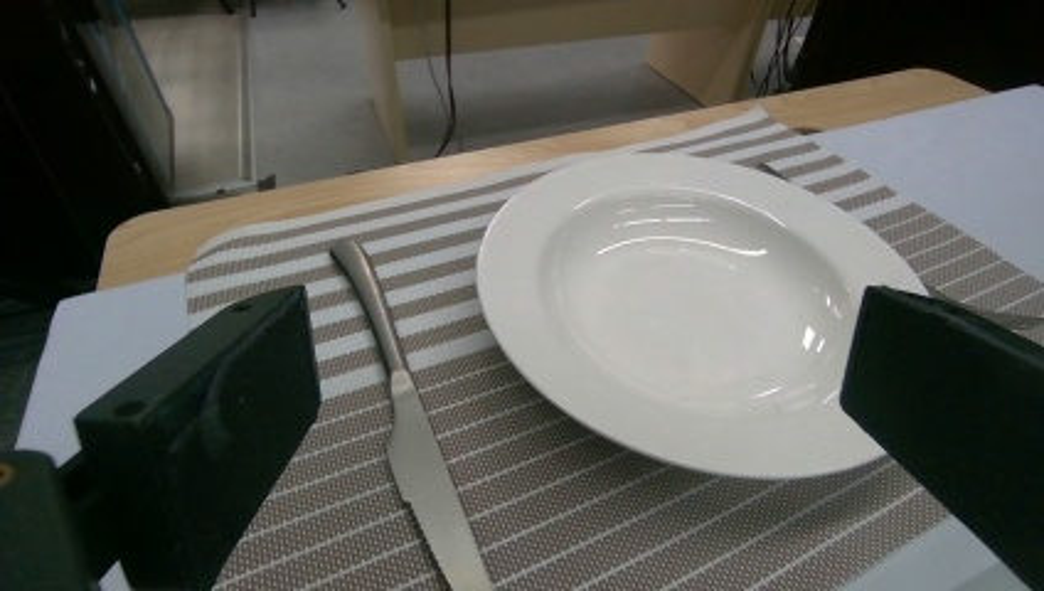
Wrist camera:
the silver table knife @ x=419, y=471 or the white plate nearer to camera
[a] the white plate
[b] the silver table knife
b
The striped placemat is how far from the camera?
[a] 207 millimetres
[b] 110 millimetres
a
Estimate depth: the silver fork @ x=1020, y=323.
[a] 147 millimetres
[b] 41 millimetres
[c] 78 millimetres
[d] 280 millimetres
d
